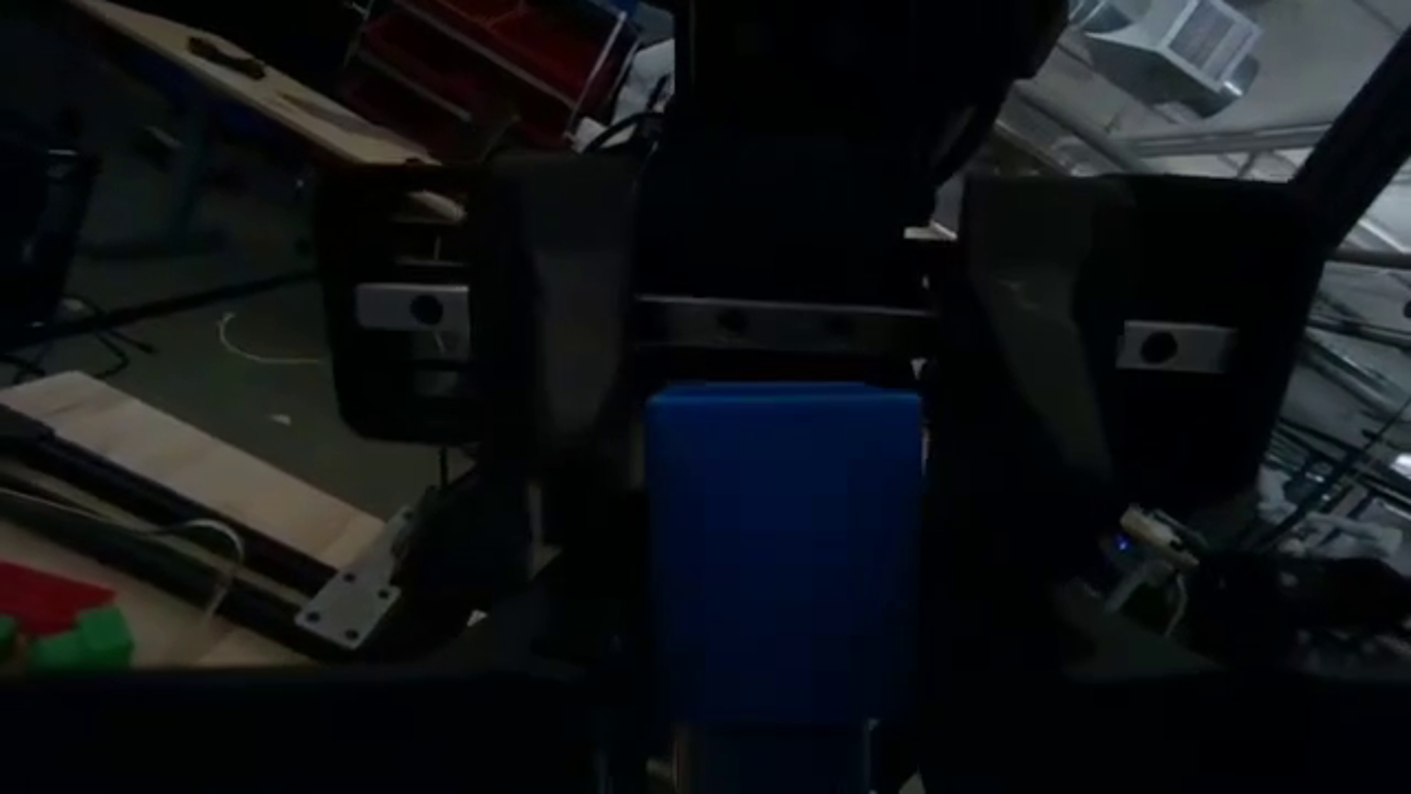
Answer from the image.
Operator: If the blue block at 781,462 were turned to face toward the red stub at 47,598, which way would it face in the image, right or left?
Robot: Left.
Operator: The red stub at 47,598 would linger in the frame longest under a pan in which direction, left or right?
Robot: Left.
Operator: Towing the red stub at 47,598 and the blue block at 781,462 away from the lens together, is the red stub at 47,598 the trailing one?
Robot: No.
